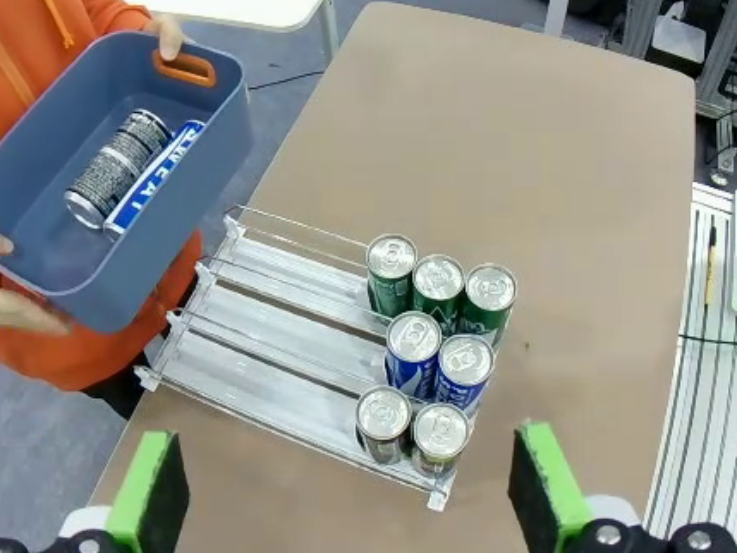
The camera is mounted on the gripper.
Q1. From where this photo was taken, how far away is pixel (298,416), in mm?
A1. ~681 mm

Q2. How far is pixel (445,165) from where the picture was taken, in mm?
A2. ~850 mm

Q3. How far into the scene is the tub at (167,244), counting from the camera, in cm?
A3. ~54 cm

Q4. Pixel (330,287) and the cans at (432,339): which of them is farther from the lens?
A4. pixel (330,287)

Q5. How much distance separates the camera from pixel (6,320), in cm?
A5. ~46 cm

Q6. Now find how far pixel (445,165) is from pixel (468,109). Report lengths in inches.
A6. ~5 in

